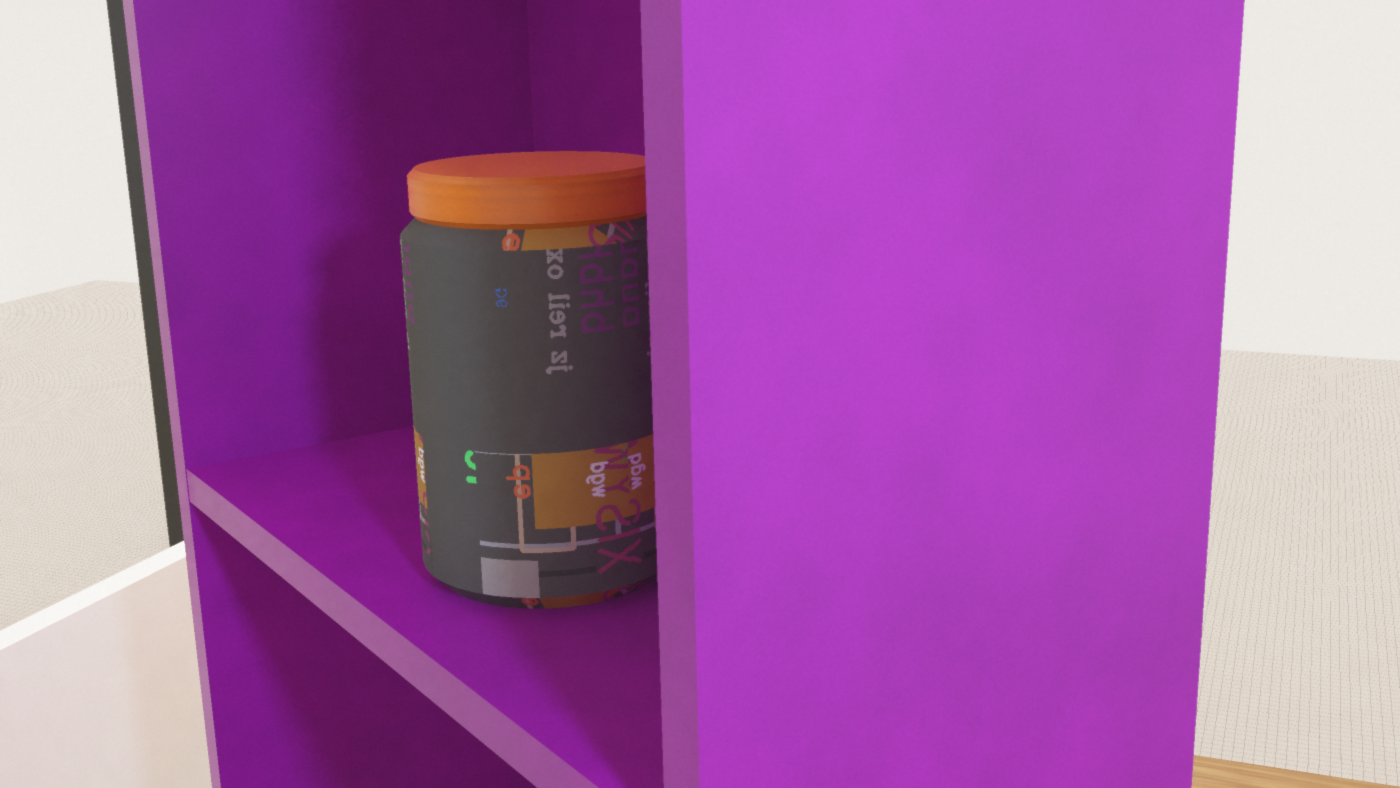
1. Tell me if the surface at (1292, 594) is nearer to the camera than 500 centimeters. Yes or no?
Yes
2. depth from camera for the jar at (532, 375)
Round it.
Around 44 centimeters
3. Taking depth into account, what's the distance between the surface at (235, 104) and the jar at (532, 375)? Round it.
Around 23 centimeters
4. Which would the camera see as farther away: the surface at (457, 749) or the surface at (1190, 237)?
The surface at (457, 749)
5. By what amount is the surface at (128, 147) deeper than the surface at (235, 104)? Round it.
Around 201 centimeters
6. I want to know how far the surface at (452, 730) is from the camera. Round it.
Around 71 centimeters
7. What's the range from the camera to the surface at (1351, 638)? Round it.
Around 262 centimeters
